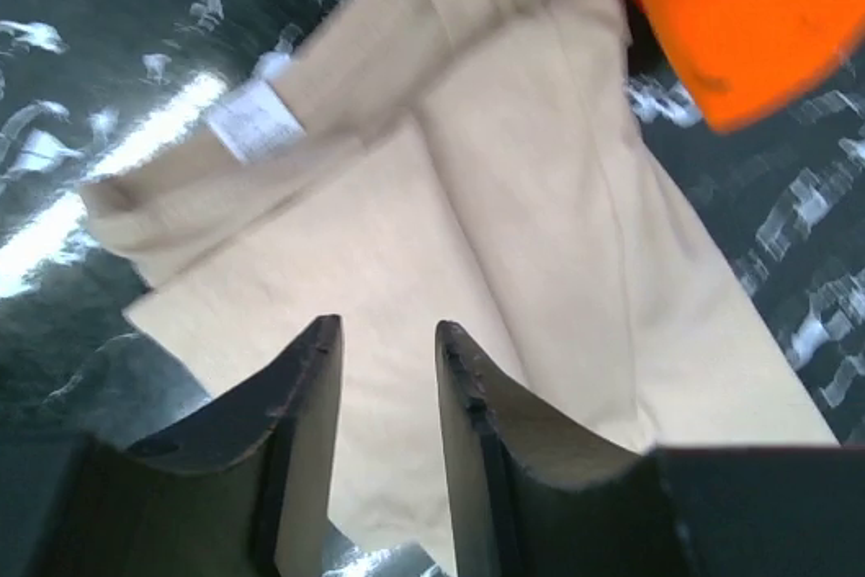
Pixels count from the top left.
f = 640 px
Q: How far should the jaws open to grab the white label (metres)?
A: 0.03m
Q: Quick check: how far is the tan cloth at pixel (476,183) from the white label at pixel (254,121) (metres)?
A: 0.11m
